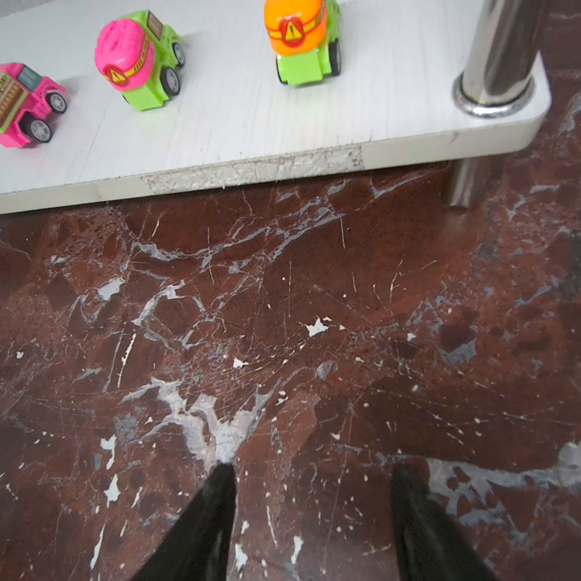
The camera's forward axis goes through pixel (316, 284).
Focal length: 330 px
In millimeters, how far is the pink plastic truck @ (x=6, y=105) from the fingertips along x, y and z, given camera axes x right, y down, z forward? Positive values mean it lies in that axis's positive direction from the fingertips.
[-171, -151, 92]

